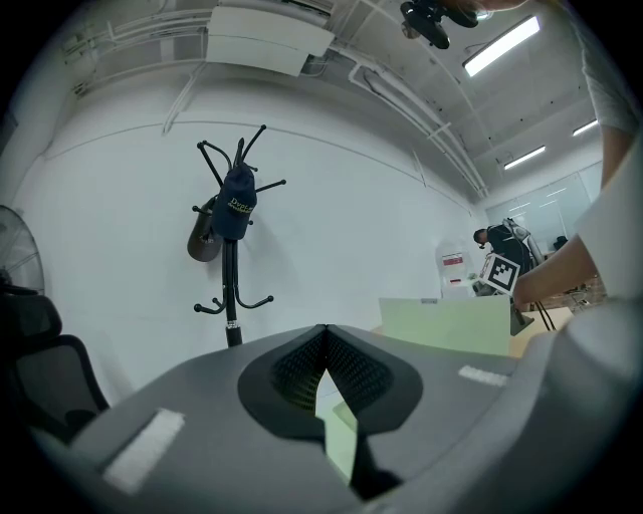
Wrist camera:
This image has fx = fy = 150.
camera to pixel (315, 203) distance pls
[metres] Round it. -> 0.85 metres.
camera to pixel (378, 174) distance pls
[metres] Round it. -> 1.20 metres.
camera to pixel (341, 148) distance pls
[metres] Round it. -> 1.07 metres.
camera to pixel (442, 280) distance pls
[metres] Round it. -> 1.30 metres.
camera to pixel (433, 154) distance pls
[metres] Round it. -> 2.32 metres.
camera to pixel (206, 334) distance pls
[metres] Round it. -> 0.48 metres.
